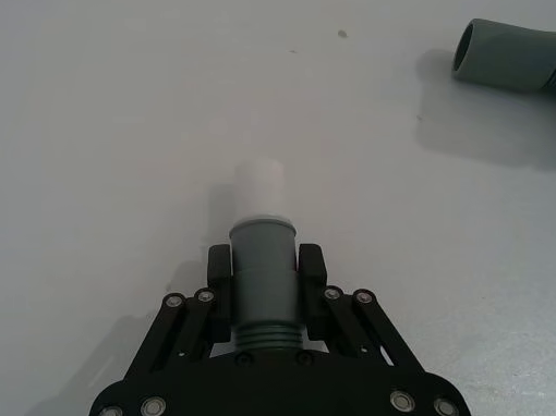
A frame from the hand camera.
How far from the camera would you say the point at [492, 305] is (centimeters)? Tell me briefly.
Along the camera's viewing axis, the point at [492, 305] is 18.5 cm out.
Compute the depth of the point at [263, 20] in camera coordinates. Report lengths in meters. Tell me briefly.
Measured from the camera, the point at [263, 20] is 0.258 m away.
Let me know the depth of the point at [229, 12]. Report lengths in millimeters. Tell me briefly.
The point at [229, 12] is at a depth of 260 mm.
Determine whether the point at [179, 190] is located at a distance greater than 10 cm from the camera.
Yes.
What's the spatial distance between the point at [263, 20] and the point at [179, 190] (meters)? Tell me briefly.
The estimated distance from the point at [179, 190] to the point at [263, 20] is 0.123 m.
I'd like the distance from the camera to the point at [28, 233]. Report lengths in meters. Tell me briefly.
In camera coordinates, the point at [28, 233] has a depth of 0.186 m.
